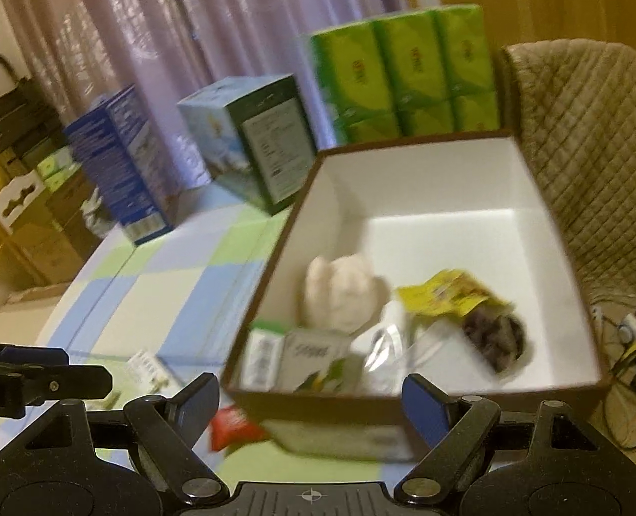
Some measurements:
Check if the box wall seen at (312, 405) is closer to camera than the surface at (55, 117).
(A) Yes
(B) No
A
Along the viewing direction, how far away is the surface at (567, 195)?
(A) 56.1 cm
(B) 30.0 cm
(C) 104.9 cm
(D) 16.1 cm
A
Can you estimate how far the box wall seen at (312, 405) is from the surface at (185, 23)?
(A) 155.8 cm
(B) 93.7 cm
A
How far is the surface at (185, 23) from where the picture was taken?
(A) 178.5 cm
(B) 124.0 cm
B
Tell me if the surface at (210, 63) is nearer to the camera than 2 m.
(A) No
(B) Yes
B
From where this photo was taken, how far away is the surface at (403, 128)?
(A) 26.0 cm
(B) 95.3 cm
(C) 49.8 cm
C
